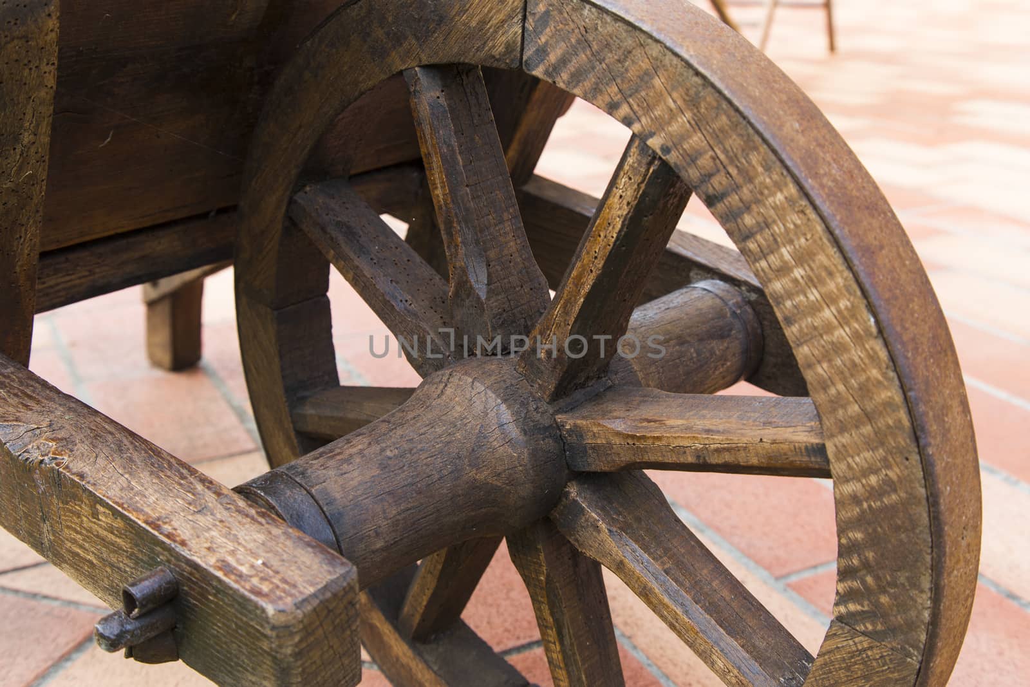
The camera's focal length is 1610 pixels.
Input: What's the distance between the rusty metal hardware at <143, 620> and the wooden shaft at <484, 442>?
Output: Approx. 9 in.
Input: How far away from the viewer does the wooden shaft at <484, 442> sit?
Output: Approx. 37 in.
Input: From this vantage point, how far off is the rusty metal hardware at <143, 620>?
Output: Approx. 31 in.
Input: which of point <891, 403> and point <134, 164> does the camera see from farther away
Output: Point <134, 164>.
Input: Tell me how far it is between point <891, 403> and point <644, 24>.
Output: Approx. 9 in.
Input: the depth at point <897, 323>?
Output: Approx. 31 in.
